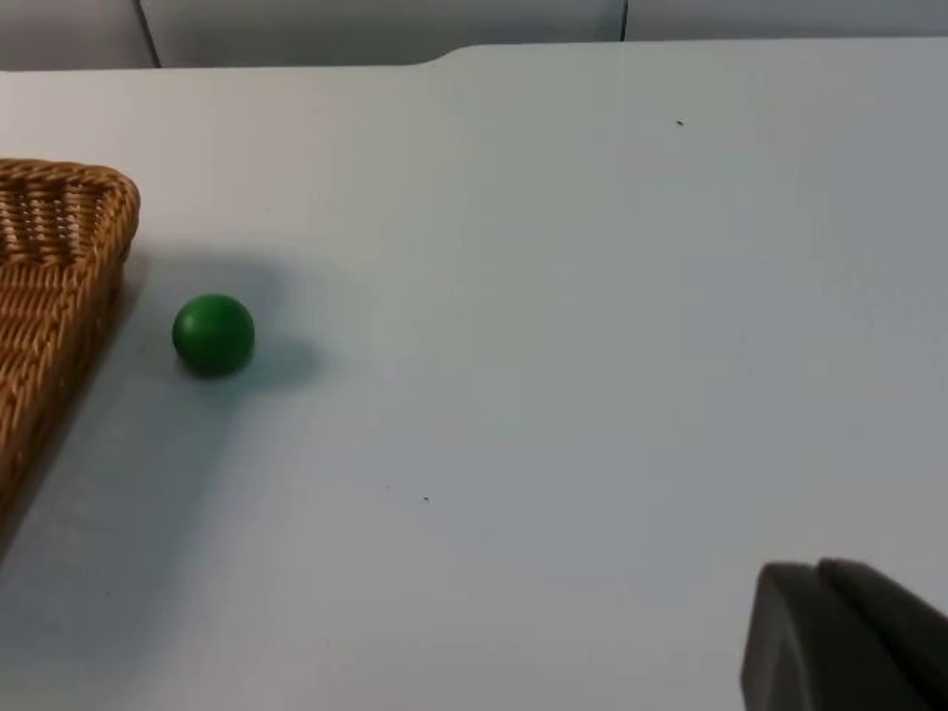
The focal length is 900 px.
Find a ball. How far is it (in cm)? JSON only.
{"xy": [215, 334], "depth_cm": 48.0}
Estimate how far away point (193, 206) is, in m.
0.607
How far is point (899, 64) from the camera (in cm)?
70.2
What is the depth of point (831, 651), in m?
0.094
